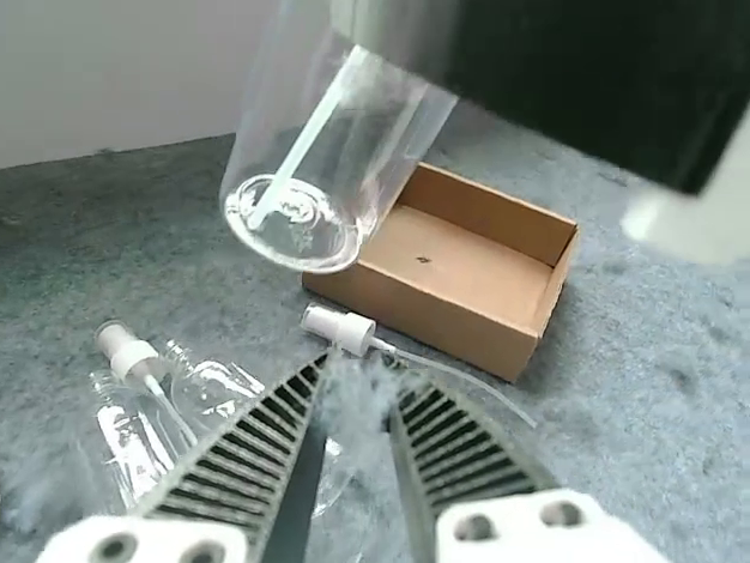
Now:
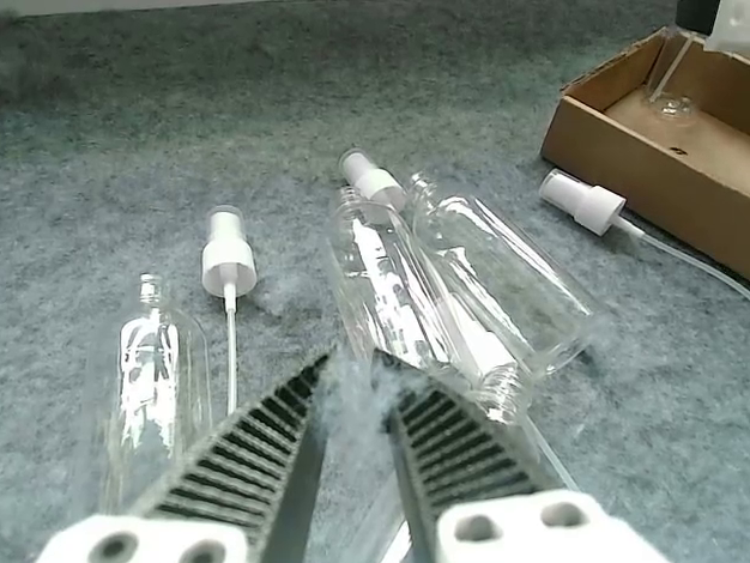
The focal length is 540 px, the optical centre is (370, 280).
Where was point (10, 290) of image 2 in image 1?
out of view
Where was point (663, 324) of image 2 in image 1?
hidden
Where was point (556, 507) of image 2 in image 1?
on the gripper
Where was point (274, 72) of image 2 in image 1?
[21, 245]
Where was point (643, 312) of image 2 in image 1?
hidden
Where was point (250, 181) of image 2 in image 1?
out of view
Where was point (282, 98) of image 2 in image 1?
[30, 274]
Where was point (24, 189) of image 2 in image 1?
out of view
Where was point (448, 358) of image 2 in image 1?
hidden
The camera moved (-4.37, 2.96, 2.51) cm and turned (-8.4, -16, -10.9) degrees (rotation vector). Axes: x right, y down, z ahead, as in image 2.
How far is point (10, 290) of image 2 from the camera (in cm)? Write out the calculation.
Match in image 1: out of view, so can't triangulate
Depth ≈ 22.8 cm
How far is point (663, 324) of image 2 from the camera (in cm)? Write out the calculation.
Match in image 1: hidden, so can't triangulate
Depth ≈ 26.1 cm
